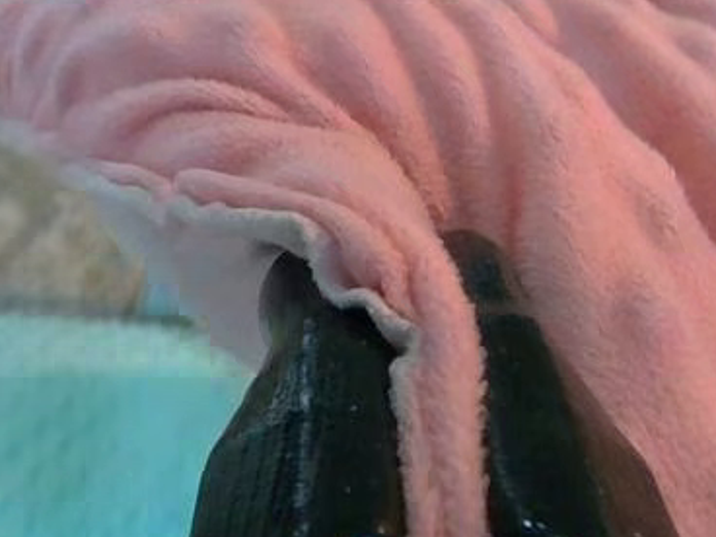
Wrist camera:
**Question:** I want to know how far the point at (x=707, y=80) is from the camera. I need it in inches. Return JSON.
**Answer:** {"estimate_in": 5.2}

**Question:** What distance is the point at (x=98, y=185) from the camera at (inches)? Return JSON.
**Answer:** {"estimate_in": 4.3}

**Question:** Which is the far one, the point at (x=197, y=144) or the point at (x=345, y=357)? Return JSON.
**Answer:** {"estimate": "point at (x=197, y=144)"}

**Question:** Is the gap between the camera and the point at (x=318, y=185) smaller than 7.5 inches? Return JSON.
**Answer:** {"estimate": true}

**Question:** Less than 6 inches between the lens and the point at (x=335, y=220)? Return JSON.
**Answer:** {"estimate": true}

